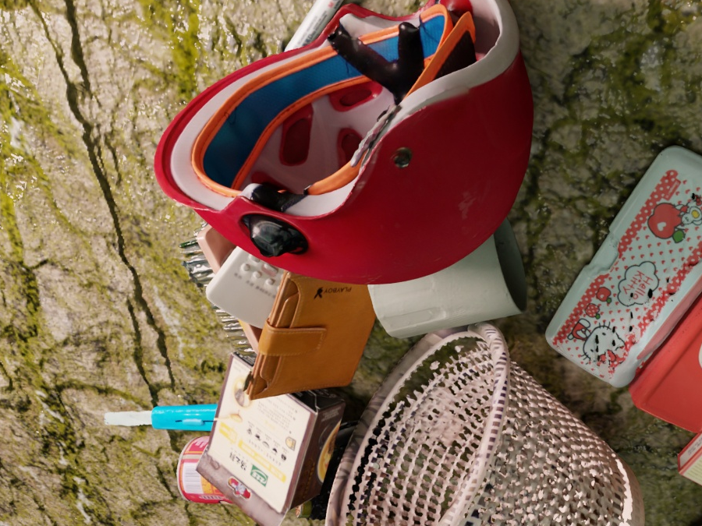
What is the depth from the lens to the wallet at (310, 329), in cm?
59.2
